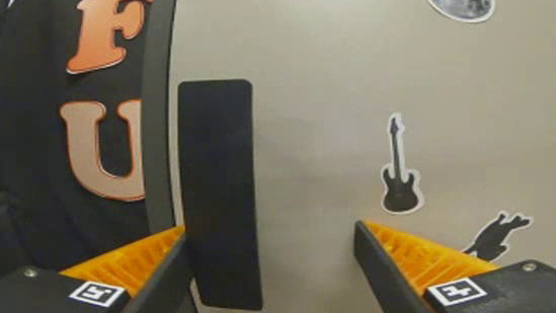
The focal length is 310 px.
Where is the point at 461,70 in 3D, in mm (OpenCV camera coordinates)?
(109, -54, 149)

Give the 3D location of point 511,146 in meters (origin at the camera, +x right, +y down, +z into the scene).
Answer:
(0.148, -0.001, 0.150)

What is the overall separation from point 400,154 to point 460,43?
0.087 metres

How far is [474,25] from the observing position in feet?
0.477

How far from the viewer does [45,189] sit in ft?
2.292

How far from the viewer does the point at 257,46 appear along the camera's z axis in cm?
15.7

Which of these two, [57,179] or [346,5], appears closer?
[346,5]

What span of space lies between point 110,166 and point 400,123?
30.75 inches

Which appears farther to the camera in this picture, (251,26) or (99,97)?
(99,97)

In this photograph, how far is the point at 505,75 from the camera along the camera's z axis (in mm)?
146

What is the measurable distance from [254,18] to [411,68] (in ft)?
0.309

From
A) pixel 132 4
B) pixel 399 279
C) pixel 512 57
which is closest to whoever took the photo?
pixel 399 279

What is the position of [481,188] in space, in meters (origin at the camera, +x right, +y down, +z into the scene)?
(0.123, 0.027, 0.154)

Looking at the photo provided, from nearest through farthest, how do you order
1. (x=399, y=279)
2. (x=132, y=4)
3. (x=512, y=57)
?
1. (x=399, y=279)
2. (x=512, y=57)
3. (x=132, y=4)

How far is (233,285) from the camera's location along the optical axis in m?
0.132

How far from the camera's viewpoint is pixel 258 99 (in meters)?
0.159

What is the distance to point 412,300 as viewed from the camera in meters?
0.078

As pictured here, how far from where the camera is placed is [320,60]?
0.512 ft

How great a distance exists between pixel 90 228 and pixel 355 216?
871 mm

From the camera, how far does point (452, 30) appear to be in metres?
0.148

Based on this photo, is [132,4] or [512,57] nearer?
[512,57]

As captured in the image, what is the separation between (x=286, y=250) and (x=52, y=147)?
83.6 cm

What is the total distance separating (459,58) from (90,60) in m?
0.838
